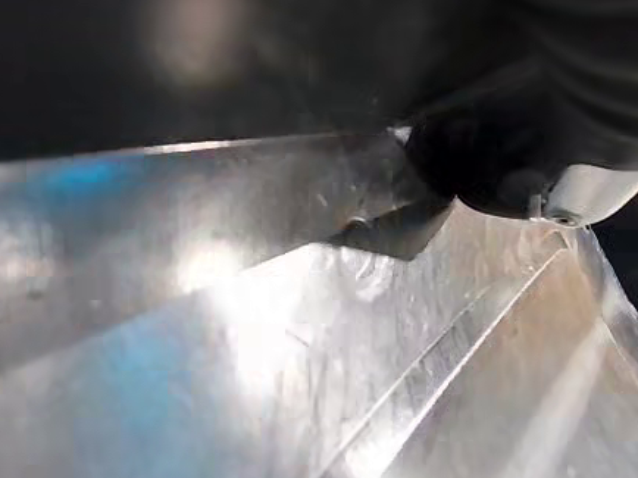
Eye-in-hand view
**i need the depth for pixel (3,424)
[cm] Just the number.**
6.6

**what depth is pixel (281,128) at
[cm] Just the number.**
9.5

**Could you estimate how far pixel (572,61) is from the camera, in cm? Just the number.**
6.3

**Which sits in front relative to the camera, pixel (197,383) or pixel (387,340)?**
pixel (197,383)

**What distance separates pixel (203,316) from pixel (387,340), in cm? Just the number.**
5.0

**Pixel (281,128) from pixel (572,61), distance, in cm? Just the number.**
5.5

